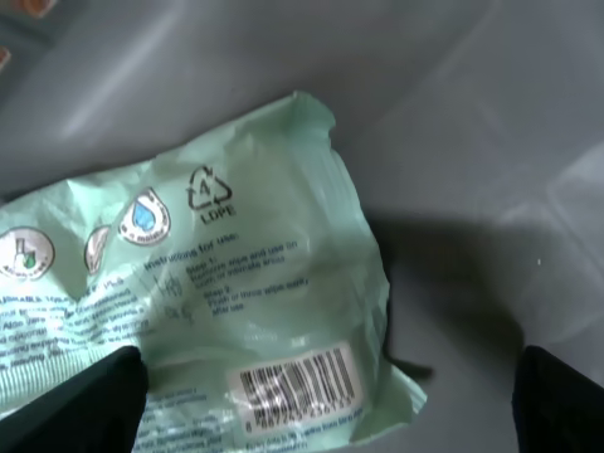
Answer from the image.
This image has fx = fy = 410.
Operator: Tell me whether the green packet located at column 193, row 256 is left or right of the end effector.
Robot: left
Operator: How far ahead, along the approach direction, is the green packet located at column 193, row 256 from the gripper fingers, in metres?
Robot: 0.008m
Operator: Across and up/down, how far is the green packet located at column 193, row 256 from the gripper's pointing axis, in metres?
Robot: left 0.025m; up 0.027m
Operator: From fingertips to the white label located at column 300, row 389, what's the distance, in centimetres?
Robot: 0.8cm
